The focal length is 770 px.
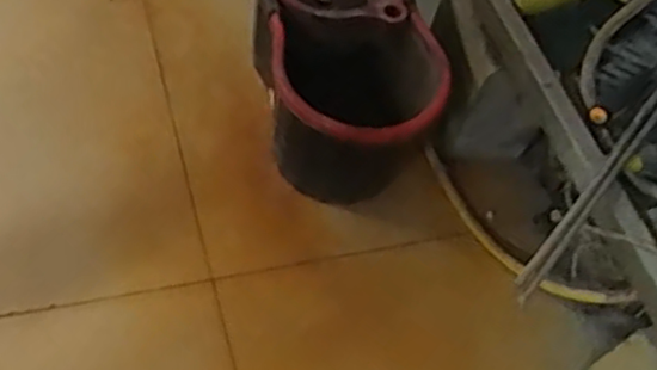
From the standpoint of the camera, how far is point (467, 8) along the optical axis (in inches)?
47.05

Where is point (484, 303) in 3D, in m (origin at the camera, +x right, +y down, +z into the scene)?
(0.212, 0.166, 1.123)

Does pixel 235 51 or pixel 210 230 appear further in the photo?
pixel 235 51

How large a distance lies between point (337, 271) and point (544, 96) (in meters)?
0.363

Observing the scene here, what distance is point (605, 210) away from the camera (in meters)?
0.981

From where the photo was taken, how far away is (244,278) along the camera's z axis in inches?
43.65

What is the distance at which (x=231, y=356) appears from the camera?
1.050 metres

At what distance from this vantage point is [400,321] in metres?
1.096

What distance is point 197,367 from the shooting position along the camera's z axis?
40.62 inches

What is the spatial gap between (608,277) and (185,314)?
57.5cm

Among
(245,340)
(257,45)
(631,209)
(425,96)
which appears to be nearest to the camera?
(631,209)

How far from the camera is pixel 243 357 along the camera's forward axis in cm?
105.0

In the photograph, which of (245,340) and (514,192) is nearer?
(245,340)

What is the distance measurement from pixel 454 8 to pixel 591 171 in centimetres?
41.0

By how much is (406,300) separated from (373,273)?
6.0cm

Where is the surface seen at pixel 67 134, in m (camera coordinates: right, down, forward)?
(-0.441, -0.087, 1.260)

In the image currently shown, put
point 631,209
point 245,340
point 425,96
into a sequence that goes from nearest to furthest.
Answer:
1. point 631,209
2. point 245,340
3. point 425,96

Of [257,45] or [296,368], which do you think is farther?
[257,45]

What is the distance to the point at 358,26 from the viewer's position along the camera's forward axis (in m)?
1.182

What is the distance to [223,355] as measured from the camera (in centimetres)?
105.1

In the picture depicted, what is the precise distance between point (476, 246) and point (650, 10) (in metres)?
0.405

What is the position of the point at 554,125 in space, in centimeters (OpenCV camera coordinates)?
(27.6, -7.3, 102.4)

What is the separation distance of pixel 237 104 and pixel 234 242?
24.9cm
